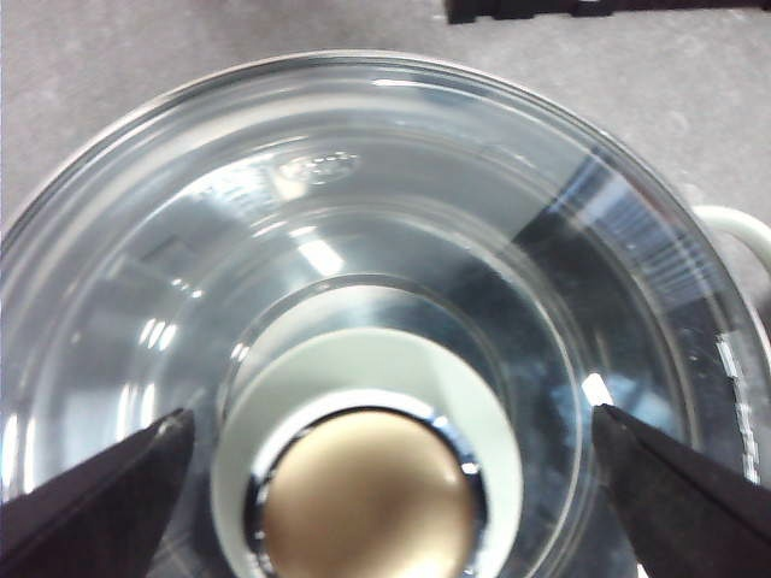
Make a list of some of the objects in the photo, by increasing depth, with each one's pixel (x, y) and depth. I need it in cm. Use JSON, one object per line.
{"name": "black plastic object", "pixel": [107, 515], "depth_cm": 8.1}
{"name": "black plastic object", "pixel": [683, 513], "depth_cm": 8.5}
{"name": "clear glass lid", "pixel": [240, 218], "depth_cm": 19.1}

